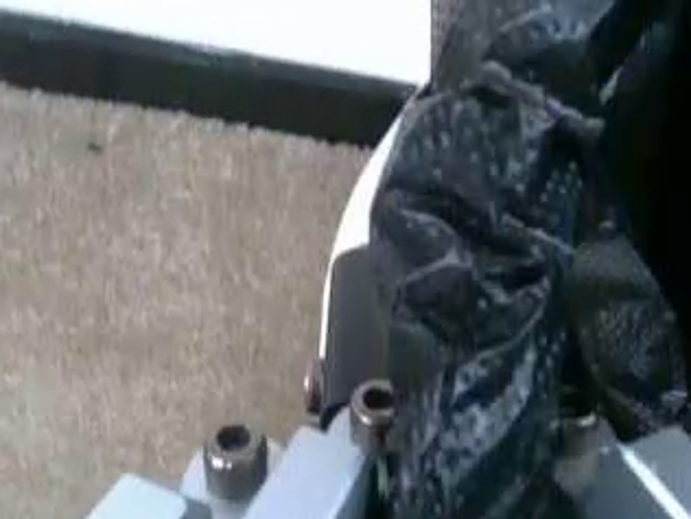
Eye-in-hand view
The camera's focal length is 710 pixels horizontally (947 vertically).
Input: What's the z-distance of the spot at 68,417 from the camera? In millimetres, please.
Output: 424 millimetres.
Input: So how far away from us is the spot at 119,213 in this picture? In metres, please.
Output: 0.477 metres.
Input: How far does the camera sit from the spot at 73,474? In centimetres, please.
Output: 41.3 centimetres.
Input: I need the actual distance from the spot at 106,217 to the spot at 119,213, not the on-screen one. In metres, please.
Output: 0.009 metres.
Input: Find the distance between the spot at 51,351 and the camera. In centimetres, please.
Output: 43.6 centimetres.
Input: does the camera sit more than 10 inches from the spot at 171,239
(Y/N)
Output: Y.
